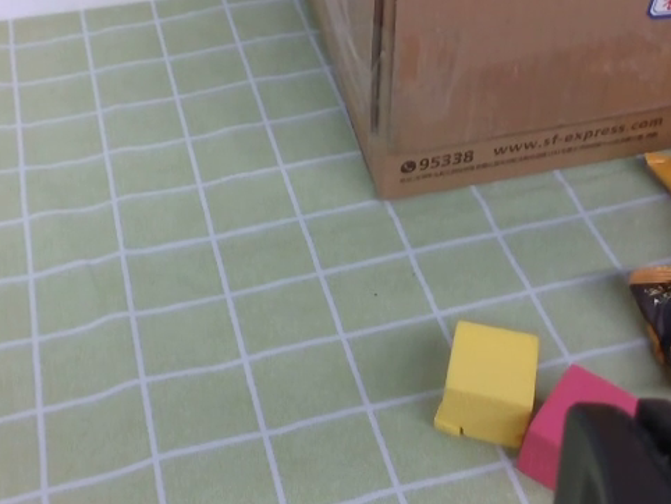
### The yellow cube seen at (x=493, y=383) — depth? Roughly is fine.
367 millimeters

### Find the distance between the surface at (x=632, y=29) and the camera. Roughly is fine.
422 millimeters

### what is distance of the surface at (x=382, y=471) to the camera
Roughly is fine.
379 millimeters

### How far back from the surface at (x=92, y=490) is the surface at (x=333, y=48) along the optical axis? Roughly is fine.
166 millimeters

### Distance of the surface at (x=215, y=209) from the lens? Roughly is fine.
485 millimeters

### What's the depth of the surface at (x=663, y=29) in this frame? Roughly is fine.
427 millimeters

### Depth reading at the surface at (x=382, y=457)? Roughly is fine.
384 millimeters

